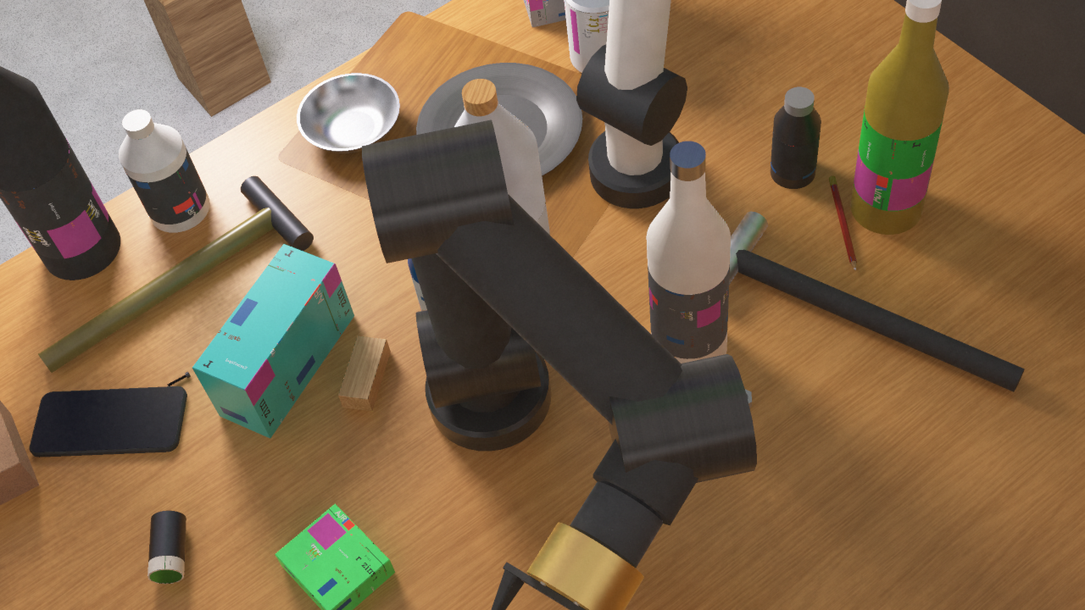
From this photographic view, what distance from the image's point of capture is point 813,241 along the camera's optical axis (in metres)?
1.455

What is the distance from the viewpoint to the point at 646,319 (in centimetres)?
141.8

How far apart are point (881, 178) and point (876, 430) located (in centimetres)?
25.8

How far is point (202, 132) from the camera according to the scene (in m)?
2.877

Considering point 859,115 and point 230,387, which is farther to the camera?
point 859,115

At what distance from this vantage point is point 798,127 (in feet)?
4.672

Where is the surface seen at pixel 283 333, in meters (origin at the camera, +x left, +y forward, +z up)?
(0.252, 1.334, -0.028)

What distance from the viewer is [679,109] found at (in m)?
1.430

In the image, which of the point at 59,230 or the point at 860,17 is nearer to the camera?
the point at 59,230

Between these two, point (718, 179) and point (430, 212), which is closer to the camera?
point (430, 212)

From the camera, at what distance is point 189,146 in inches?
112.54

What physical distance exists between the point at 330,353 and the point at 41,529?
1.082 ft

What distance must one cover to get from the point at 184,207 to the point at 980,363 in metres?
0.858

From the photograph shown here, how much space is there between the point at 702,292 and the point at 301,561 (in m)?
0.445

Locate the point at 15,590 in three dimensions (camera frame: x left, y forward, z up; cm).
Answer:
(50.3, 130.9, -27.3)

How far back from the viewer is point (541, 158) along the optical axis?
1.541 meters

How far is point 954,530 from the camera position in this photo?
4.121ft
